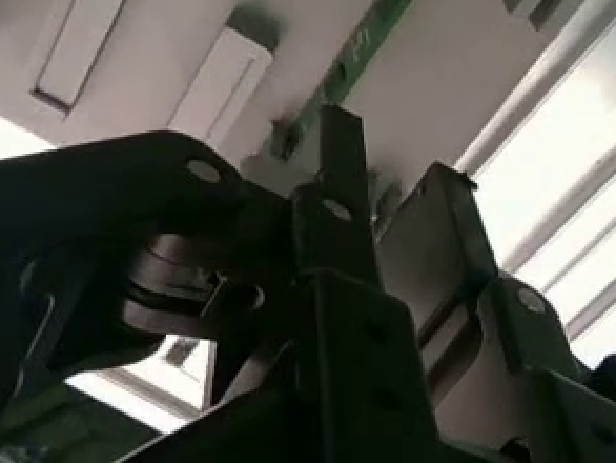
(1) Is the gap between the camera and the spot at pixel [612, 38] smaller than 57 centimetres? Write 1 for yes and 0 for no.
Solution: 1
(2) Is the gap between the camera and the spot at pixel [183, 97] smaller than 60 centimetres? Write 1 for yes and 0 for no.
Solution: 1
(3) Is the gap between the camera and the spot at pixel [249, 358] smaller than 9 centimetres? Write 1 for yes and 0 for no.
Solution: 0
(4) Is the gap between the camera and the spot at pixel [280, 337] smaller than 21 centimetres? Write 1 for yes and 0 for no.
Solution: 1
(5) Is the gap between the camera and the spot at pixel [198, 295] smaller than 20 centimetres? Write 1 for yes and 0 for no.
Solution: 1
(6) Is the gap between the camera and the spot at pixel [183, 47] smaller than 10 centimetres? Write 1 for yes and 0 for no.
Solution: 0
